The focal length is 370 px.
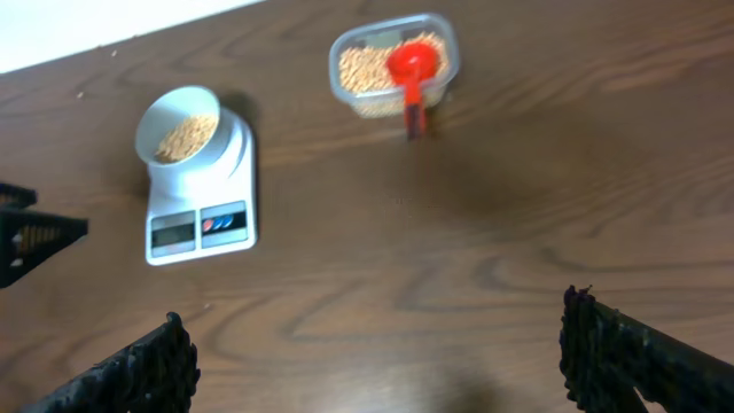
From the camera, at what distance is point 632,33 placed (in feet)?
1.638

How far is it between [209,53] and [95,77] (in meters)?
0.226

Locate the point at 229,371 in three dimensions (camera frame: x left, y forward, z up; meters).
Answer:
(0.155, 0.429, -0.193)

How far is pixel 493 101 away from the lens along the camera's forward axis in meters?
0.498

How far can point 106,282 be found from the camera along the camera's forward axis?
1.651 ft

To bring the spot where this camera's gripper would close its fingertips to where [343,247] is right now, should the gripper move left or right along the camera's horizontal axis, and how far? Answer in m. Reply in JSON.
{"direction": "left", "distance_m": 0.024}

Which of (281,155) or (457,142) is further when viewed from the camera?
(281,155)

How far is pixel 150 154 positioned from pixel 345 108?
0.268m

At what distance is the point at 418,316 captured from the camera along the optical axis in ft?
1.357

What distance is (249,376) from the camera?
422mm

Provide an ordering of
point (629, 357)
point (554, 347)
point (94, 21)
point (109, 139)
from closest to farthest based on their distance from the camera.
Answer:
point (629, 357)
point (554, 347)
point (109, 139)
point (94, 21)

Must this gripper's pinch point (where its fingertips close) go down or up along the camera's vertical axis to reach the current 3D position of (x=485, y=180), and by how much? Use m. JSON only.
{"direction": "up", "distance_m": 0.064}

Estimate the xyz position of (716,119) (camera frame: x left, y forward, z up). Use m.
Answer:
(-0.414, 0.433, 0.099)

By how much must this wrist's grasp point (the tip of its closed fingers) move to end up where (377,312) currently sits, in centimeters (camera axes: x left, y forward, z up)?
(-1.7, 32.8, -8.8)

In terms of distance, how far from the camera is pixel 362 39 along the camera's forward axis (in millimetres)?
500

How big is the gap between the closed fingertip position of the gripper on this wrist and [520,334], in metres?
0.350

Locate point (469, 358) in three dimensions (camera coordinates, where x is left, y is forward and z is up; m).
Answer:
(-0.111, 0.388, -0.161)

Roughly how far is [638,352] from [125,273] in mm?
578

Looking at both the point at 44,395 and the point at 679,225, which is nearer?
the point at 679,225

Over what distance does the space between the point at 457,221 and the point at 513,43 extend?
28.4cm

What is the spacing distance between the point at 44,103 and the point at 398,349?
0.753m

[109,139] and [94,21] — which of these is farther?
[94,21]

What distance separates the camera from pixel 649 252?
0.393m

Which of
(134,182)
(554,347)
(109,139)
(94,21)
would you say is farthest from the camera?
(94,21)

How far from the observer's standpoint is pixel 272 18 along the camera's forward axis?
63.9 centimetres

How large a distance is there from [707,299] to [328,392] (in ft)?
1.302

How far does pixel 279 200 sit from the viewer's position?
50.2cm
